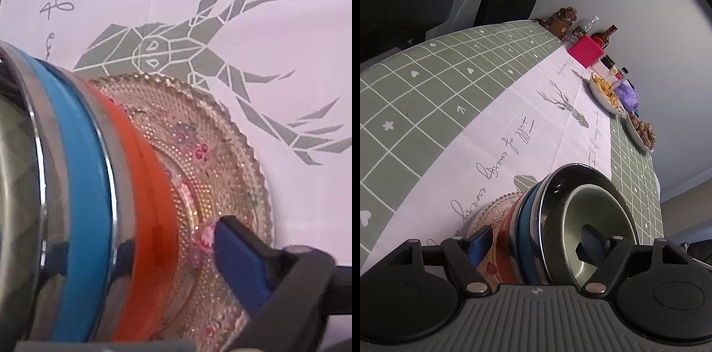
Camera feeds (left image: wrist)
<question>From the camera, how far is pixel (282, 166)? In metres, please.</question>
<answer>Around 0.19 metres.</answer>
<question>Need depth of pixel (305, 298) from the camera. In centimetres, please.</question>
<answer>Approximately 8 centimetres.</answer>
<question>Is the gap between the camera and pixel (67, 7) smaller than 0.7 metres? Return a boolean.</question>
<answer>true</answer>
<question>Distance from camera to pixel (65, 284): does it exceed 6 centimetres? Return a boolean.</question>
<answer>true</answer>
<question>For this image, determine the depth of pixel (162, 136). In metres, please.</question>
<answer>Its depth is about 0.20 metres.</answer>
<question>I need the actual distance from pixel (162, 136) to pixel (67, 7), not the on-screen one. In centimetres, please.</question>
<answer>13 centimetres</answer>
